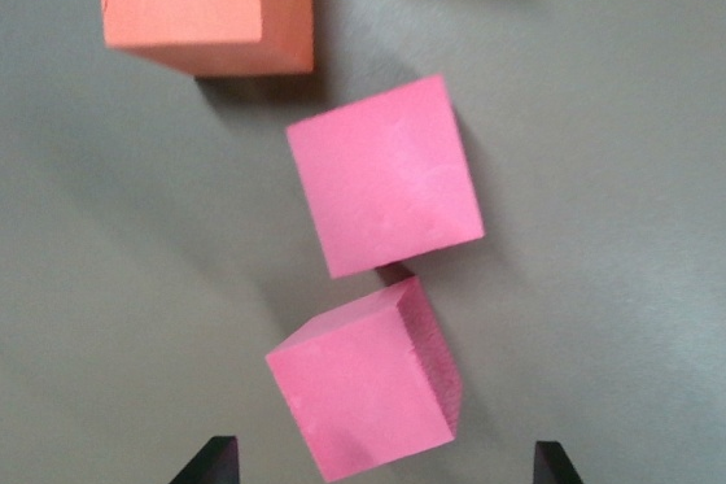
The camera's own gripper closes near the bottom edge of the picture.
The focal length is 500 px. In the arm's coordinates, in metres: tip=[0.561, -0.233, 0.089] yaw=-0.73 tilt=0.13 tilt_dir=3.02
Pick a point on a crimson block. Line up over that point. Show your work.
Crimson block: at (364, 395)
Where the gripper would land: (403, 416)
Offset right in the image: about -0.016 m
Offset up in the image: about 0.009 m
Image right, in the arm's axes = (cos(yaw), sin(yaw)) = (cos(-0.73), sin(-0.73)) = (0.745, -0.667)
Image up, in the arm's axes = (-sin(yaw), cos(yaw)) = (0.667, 0.745)
Move = offset right * image right + offset up * image up = -0.016 * (0.745, -0.667) + 0.009 * (0.667, 0.745) = (-0.006, 0.017) m
Target = tip + move = (0.561, -0.233) + (-0.006, 0.017) = (0.555, -0.216) m
Length of the move = sqrt((-0.006)^2 + 0.017^2) = 0.018 m
Lined up already (within 0.02 m)? 0.018 < 0.02, so yes
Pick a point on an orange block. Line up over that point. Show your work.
Orange block: at (206, 11)
Where the gripper would land: (403, 416)
Offset right in the image: about -0.068 m
Offset up in the image: about 0.155 m
Image right, in the arm's axes = (cos(yaw), sin(yaw)) = (cos(-0.73), sin(-0.73)) = (0.745, -0.667)
Image up, in the arm's axes = (-sin(yaw), cos(yaw)) = (0.667, 0.745)
Move = offset right * image right + offset up * image up = -0.068 * (0.745, -0.667) + 0.155 * (0.667, 0.745) = (0.053, 0.161) m
Target = tip + move = (0.561, -0.233) + (0.053, 0.161) = (0.614, -0.072) m
Length of the move = sqrt(0.053^2 + 0.161^2) = 0.169 m
Lined up already (within 0.02 m)? 0.169 >= 0.02, so no
